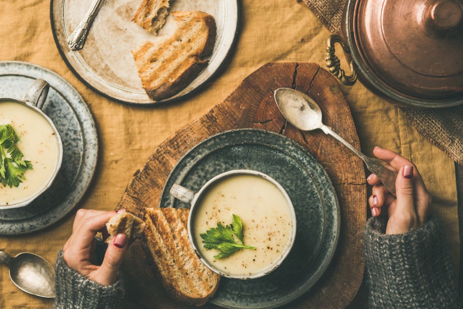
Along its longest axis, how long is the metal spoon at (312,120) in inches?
7.3 inches
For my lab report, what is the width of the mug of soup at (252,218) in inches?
4.8 inches
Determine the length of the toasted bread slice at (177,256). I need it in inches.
5.2 inches
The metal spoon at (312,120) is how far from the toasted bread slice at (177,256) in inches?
9.2 inches
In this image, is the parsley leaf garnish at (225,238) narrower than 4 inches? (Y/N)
Y
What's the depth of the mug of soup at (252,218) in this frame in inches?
21.1 inches
